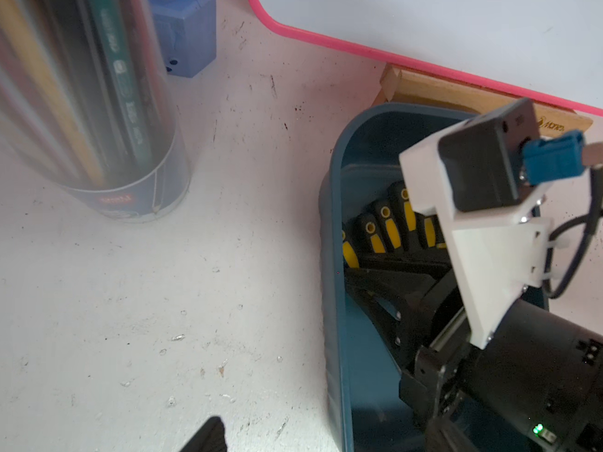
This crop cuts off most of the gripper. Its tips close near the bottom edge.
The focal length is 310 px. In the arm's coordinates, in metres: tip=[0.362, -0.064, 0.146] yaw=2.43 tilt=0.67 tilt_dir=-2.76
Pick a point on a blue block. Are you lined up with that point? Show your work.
Blue block: at (183, 29)
Going straight down, the gripper lands at: (260, 358)
Gap right in the picture ≈ -0.055 m
Gap up in the picture ≈ 0.183 m
Picture right, in the arm's axes = (cos(yaw), sin(yaw)) = (cos(2.43), sin(2.43)) = (-0.757, 0.653)
Picture up, in the arm's axes = (-sin(yaw), cos(yaw)) = (-0.653, -0.757)
Move = gap right * picture right + gap up * picture up = -0.055 * (-0.757, 0.653) + 0.183 * (-0.653, -0.757) = (-0.078, -0.174) m
Target = tip + move = (0.362, -0.064) + (-0.078, -0.174) = (0.284, -0.238) m
Distance to move = sqrt((-0.078)^2 + (-0.174)^2) = 0.191 m
Lined up (within 0.02 m)? 0.191 >= 0.02, so no
